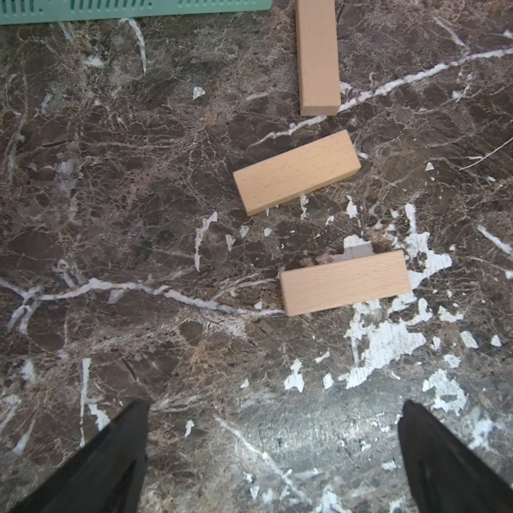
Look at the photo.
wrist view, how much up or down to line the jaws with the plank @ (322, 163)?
5.0 centimeters up.
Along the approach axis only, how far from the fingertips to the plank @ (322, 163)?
15.3 centimeters.
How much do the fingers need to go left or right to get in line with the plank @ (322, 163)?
3.4 centimeters to the right.
